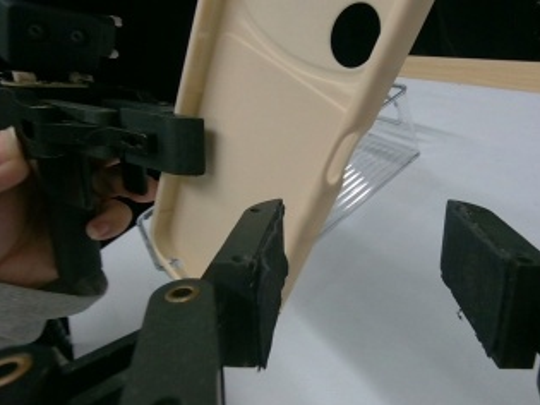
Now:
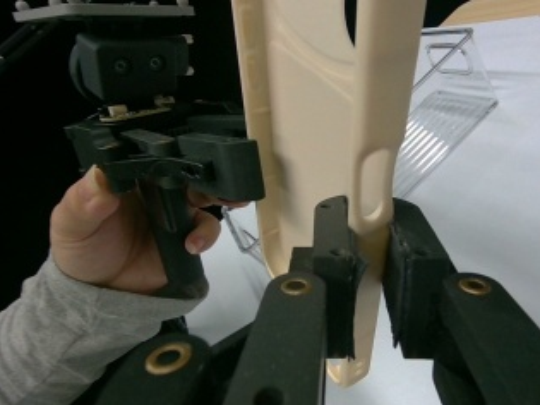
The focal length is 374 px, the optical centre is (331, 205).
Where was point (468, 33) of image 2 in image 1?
[403, 89]
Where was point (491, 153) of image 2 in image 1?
[411, 198]
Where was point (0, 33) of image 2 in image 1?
out of view
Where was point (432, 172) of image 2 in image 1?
[357, 208]
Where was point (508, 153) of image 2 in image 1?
[425, 200]
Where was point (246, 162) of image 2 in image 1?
moved
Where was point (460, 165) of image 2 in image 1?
[383, 205]
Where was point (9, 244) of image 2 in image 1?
out of view
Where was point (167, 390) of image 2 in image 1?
on the gripper
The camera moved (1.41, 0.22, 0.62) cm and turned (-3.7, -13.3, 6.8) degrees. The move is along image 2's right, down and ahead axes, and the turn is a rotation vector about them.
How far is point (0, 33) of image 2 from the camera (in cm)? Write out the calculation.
Same point in image 1: out of view, so can't triangulate
Depth by eye ≈ 93.1 cm
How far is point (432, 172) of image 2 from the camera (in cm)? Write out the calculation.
Same point in image 1: (357, 208)
Lens distortion: small
Without the rotation = (357, 208) rotated by (3.7, 13.3, -6.8) degrees = (446, 175)
Parallax in x = 446 - 432 = 14 px
Pixels from centre = 446 - 331 = 115 px
Depth = (focal length × move right - pixels from centre × move ahead) / parallax = (374 × 1.41 - 115 × 0.62) / 14 = (527.34 - 71.3) / 14 = 456.04 / 14 = 32.6 cm
